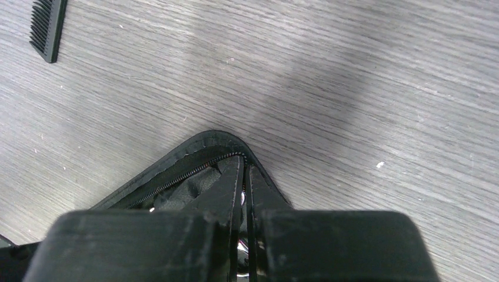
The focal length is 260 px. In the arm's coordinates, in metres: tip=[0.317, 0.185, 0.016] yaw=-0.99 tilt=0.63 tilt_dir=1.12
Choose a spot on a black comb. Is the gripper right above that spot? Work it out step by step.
Black comb: pixel (42, 23)
Where the gripper would land: (249, 166)
Offset right in the picture ~ -0.148 m
Offset up in the picture ~ 0.083 m
Picture right, in the arm's axes = (cos(yaw), sin(yaw)) = (cos(-0.99), sin(-0.99)) = (0.549, -0.836)
Picture up, in the arm's axes = (-sin(yaw), cos(yaw)) = (0.836, 0.549)
Move = offset right * picture right + offset up * picture up = -0.148 * (0.549, -0.836) + 0.083 * (0.836, 0.549) = (-0.012, 0.169) m
Goal = tip + move = (0.317, 0.185) + (-0.012, 0.169) = (0.305, 0.354) m
Distance to move = sqrt((-0.012)**2 + 0.169**2) = 0.169 m
Lined up (within 0.02 m)? 0.169 >= 0.02, so no
